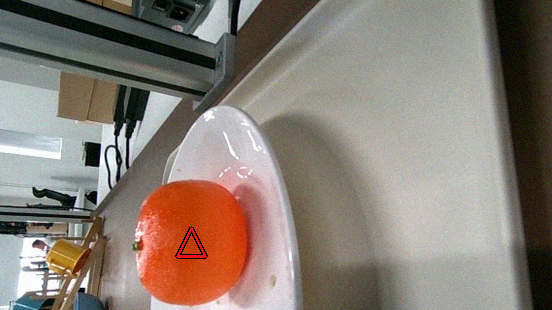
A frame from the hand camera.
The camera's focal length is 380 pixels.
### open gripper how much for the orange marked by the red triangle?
2.5 inches.

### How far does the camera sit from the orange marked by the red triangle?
7.7 inches.

